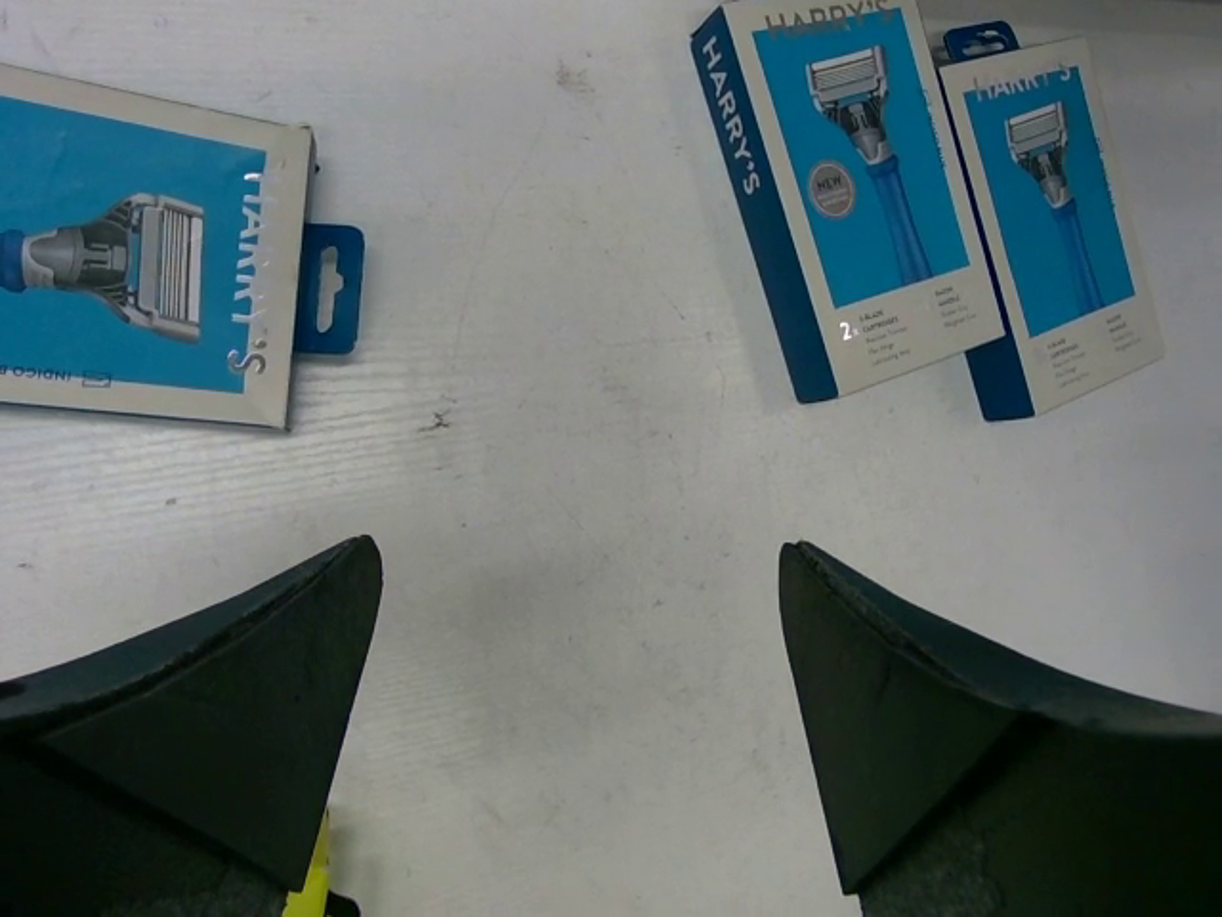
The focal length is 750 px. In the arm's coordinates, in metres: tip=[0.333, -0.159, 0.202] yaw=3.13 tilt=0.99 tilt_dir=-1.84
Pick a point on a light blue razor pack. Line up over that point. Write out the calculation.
Light blue razor pack: at (163, 266)
Spot straight below the gripper: (446, 530)
Error right in the image ≈ -0.105 m
Error up in the image ≈ 0.093 m
Image right, in the arm's axes = (cos(yaw), sin(yaw)) = (cos(3.13), sin(3.13)) = (-1.000, 0.012)
Image up, in the arm's axes = (-sin(yaw), cos(yaw)) = (-0.012, -1.000)
Move = error right · image right + error up · image up = -0.105 · (-1.000, 0.012) + 0.093 · (-0.012, -1.000) = (0.104, -0.094) m
New position = tip + move = (0.333, -0.159) + (0.104, -0.094) = (0.437, -0.253) m
Length of the move = √(0.104² + (-0.094)²) = 0.140 m
Lined up before moving (within 0.02 m)? 0.140 ≥ 0.02, so no
